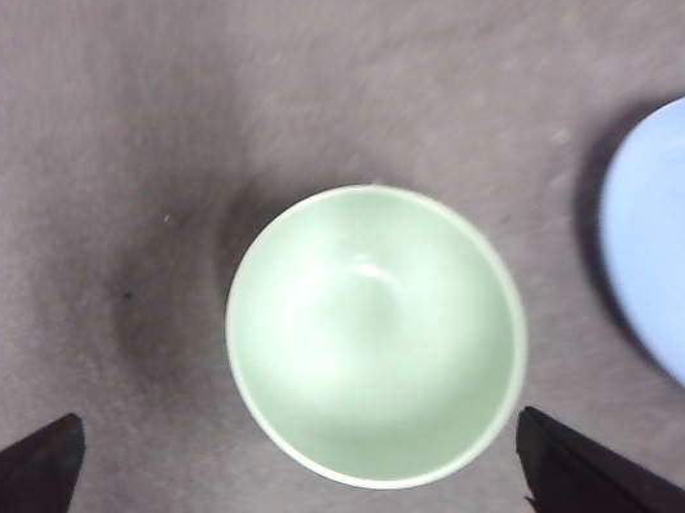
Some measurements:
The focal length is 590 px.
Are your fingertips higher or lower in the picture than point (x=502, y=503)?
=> higher
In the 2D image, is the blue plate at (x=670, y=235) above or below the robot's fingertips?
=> above
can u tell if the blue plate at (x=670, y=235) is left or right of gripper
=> right
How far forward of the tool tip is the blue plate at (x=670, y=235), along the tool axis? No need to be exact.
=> 23 cm
